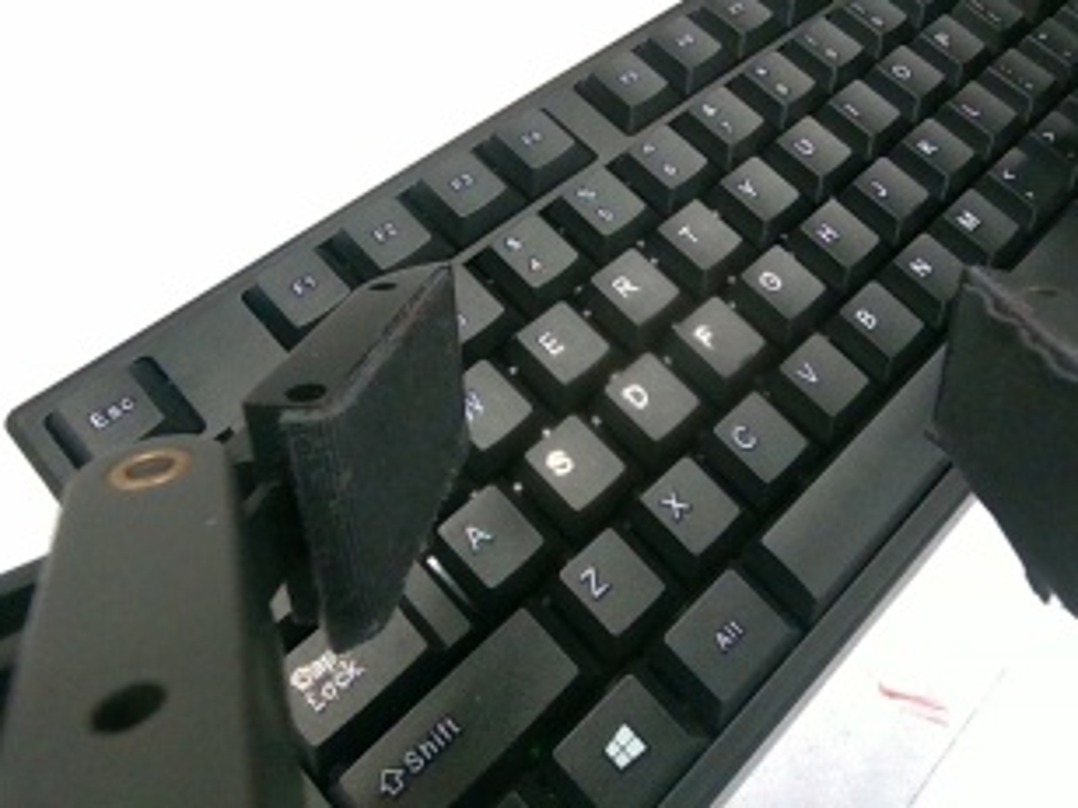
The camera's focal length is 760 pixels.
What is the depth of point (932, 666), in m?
0.14
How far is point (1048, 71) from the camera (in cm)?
19.3
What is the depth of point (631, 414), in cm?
13.8
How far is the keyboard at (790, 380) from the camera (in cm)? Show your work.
Real size ≈ 12.9 cm
Endpoints: (592, 60), (909, 571)
Apparent size = √((909 − 592)² + (571 − 60)²) = 601 px
Distance = focal length × real size / apparent size = 760 × 12.9 / 601 = 16.3 cm
